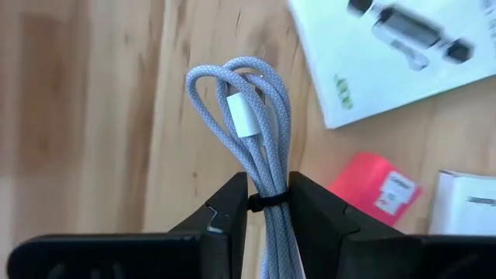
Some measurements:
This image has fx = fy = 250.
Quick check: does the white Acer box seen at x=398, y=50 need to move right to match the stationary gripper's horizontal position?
no
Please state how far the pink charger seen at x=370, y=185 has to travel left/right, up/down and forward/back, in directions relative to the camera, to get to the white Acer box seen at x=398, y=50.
2 centimeters right, 8 centimeters up and 1 centimeter forward
